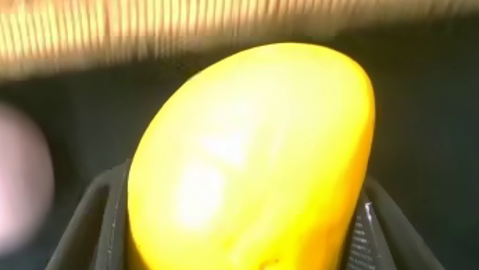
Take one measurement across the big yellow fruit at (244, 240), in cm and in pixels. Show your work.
Physical span ≈ 4.6 cm
Edges: (130, 217), (338, 260)
Span in pixels = √((338 - 130)² + (260 - 217)²) = 212 px
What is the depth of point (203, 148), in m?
0.092
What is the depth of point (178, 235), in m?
0.091
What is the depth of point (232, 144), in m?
0.090
